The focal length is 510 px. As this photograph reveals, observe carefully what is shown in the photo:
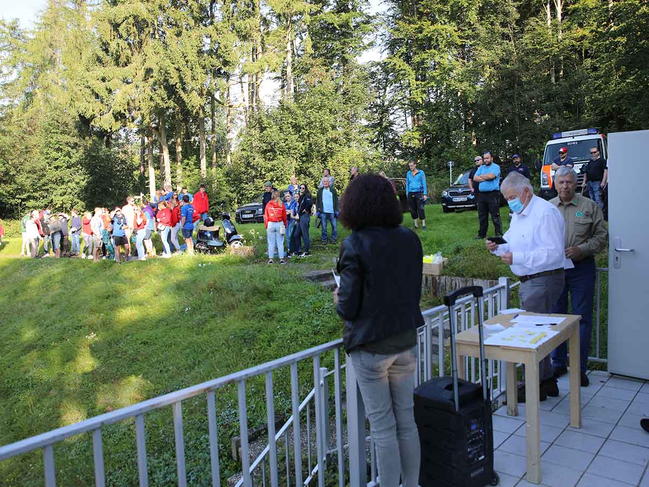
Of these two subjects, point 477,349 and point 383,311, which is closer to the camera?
point 383,311

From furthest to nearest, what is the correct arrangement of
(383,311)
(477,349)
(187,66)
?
1. (187,66)
2. (477,349)
3. (383,311)

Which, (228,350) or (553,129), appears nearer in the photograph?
(228,350)

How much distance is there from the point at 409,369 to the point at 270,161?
81.7ft

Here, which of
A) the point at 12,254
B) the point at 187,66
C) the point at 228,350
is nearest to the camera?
the point at 228,350

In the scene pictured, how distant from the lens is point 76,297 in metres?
13.2

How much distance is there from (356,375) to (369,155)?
27.2 meters

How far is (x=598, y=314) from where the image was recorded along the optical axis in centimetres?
555

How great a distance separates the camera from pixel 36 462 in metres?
7.25

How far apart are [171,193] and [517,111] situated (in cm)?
1749

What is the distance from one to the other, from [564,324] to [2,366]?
36.5 ft

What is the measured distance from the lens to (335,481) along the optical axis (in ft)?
15.5

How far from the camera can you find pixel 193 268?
43.3 feet

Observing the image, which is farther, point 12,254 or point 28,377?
point 12,254

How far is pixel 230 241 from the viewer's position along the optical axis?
48.7ft

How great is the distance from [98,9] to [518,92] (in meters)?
23.5

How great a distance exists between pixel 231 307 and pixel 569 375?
7535mm

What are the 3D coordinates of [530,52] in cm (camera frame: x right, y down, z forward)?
(1070, -992, 2630)

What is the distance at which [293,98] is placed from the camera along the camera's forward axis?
28625 millimetres

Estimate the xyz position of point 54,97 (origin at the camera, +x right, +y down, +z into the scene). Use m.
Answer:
(-16.28, -8.83, 30.61)

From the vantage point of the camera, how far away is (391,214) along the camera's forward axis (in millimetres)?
2703

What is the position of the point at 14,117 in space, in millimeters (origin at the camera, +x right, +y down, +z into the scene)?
(-20325, -8276, 33219)

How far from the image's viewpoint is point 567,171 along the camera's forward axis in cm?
495
